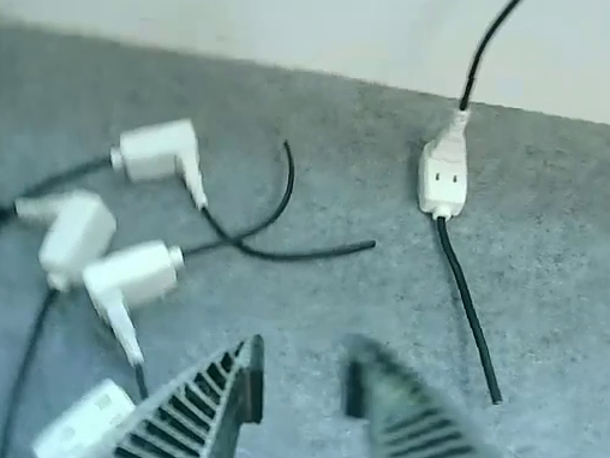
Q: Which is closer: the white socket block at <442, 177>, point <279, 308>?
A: point <279, 308>
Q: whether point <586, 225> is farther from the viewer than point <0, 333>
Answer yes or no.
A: yes
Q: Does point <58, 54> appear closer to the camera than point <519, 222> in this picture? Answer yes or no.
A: no
